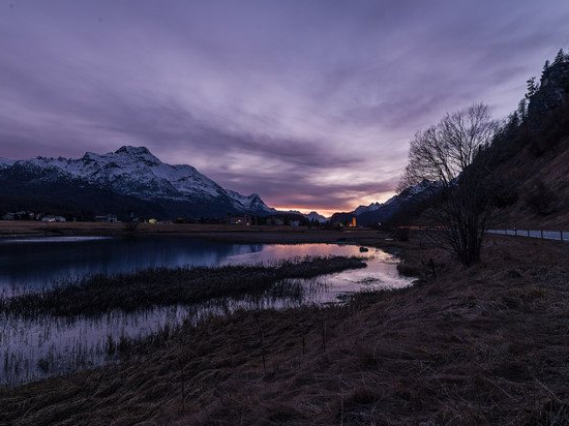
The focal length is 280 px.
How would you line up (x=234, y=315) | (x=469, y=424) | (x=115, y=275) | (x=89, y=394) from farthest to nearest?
(x=115, y=275), (x=234, y=315), (x=89, y=394), (x=469, y=424)

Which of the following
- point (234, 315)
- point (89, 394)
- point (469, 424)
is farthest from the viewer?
point (234, 315)

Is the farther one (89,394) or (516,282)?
(516,282)

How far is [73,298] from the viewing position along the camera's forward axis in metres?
18.4

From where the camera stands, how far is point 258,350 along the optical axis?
32.9 ft

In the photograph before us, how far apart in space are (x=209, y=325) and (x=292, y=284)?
1118 cm

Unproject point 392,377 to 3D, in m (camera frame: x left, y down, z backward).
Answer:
(-1.70, 2.59, -4.43)

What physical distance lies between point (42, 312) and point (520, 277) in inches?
915

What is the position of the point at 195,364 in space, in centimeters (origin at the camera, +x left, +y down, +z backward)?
(283, 481, -904)

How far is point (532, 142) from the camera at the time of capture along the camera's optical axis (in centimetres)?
6443

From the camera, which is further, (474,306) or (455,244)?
(455,244)

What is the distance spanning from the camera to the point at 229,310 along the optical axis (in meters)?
15.9

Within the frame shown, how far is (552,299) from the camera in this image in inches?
281

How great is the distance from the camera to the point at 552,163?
4965 cm

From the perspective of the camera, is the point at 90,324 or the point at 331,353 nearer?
the point at 331,353

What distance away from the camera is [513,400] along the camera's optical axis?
3.26 m

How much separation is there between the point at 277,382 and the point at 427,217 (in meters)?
14.2

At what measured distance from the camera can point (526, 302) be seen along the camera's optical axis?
7295 mm

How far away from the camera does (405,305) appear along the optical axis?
11.1 meters

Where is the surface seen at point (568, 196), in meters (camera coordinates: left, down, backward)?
(-37.19, -2.06, -36.74)

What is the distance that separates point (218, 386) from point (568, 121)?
268 feet

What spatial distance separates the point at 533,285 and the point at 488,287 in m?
1.16

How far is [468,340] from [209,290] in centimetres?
1796
